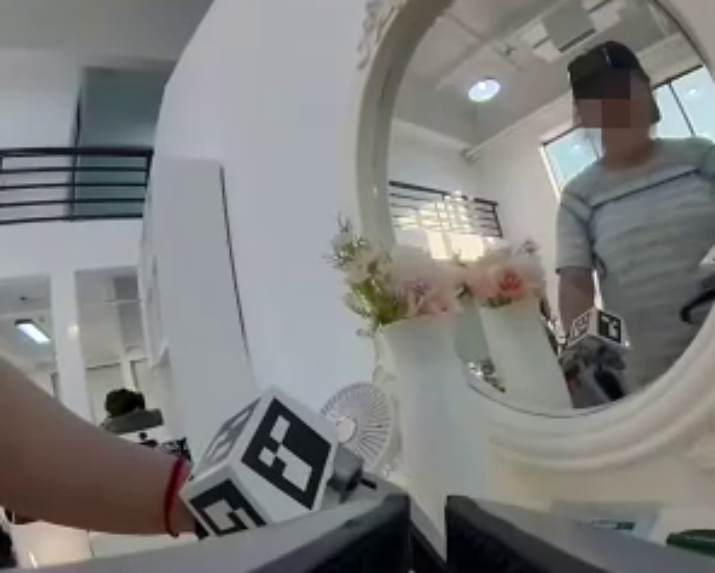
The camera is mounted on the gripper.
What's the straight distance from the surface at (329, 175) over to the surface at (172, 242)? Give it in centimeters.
72.7
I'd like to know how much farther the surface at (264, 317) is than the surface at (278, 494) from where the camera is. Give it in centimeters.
93.5
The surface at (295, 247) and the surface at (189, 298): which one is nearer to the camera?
surface at (295, 247)
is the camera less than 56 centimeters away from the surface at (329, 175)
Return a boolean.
false
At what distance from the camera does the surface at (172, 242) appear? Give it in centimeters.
122.2
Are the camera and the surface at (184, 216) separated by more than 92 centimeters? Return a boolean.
true
